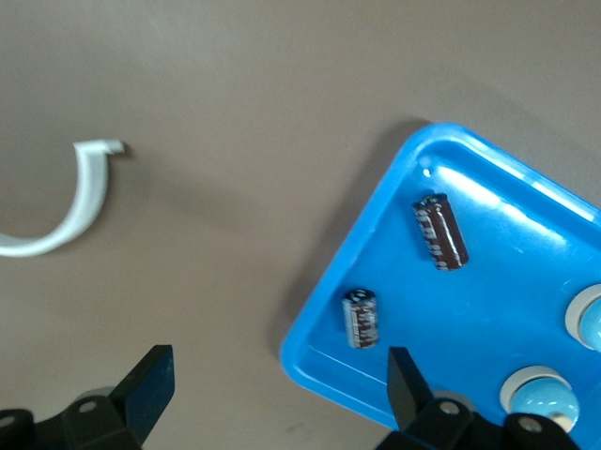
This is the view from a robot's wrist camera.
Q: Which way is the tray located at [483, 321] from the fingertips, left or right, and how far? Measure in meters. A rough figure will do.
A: right 0.18
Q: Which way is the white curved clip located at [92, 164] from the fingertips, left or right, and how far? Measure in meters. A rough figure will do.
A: left 0.16
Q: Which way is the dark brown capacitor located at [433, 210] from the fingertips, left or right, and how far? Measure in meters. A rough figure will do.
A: right 0.11
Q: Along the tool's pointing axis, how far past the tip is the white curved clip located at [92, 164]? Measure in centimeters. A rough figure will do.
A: 14
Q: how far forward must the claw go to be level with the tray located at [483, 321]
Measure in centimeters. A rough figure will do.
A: 18
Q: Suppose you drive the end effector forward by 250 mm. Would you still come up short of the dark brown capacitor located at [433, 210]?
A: no
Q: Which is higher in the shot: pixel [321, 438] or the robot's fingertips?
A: the robot's fingertips
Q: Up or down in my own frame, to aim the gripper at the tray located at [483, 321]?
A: down
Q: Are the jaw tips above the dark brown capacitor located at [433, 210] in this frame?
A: no
